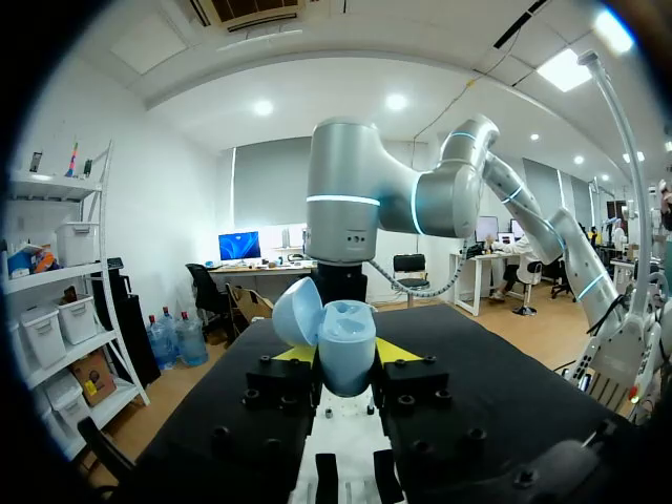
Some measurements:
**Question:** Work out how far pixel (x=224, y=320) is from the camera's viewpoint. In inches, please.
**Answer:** 78.3 in

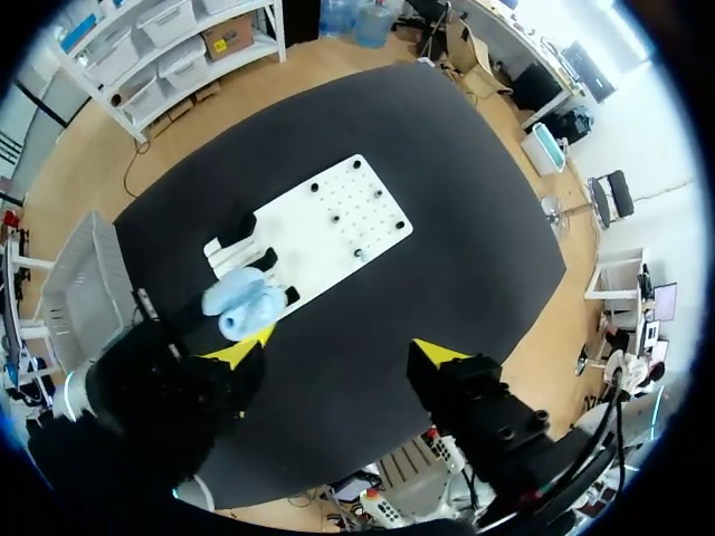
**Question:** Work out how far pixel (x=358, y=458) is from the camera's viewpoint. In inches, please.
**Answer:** 12.5 in

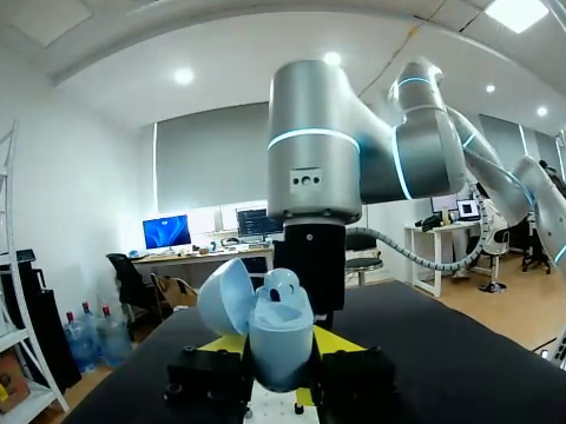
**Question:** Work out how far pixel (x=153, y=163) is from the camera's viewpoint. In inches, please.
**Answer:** 114.3 in

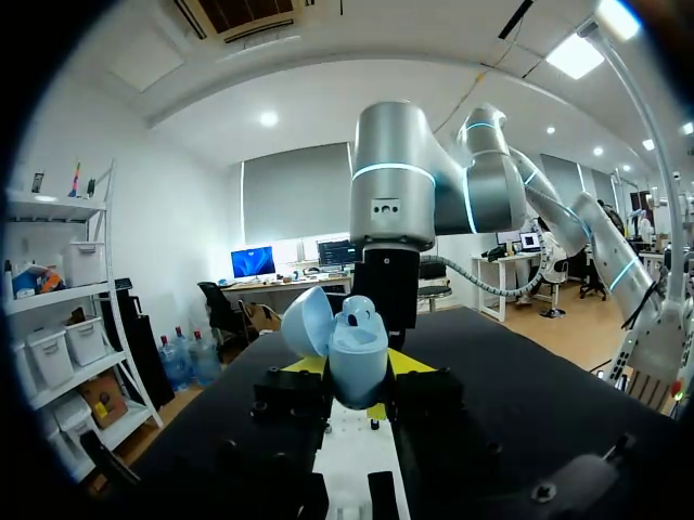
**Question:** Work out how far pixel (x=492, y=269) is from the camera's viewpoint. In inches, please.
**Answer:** 95.7 in

